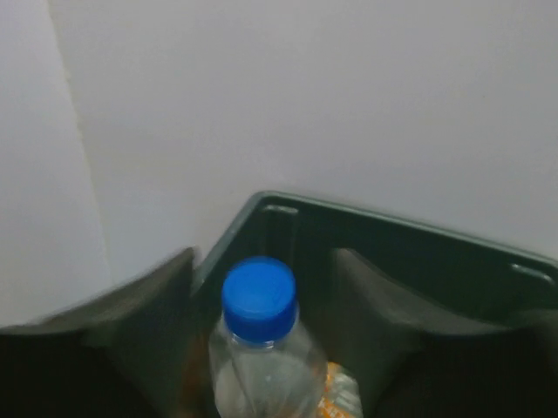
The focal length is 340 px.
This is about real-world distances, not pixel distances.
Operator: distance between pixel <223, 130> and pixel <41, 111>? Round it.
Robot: The distance is about 8 in.
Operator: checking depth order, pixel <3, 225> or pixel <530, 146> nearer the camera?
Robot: That would be pixel <530, 146>.
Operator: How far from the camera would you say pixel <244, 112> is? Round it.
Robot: The camera is 14 in from pixel <244, 112>.
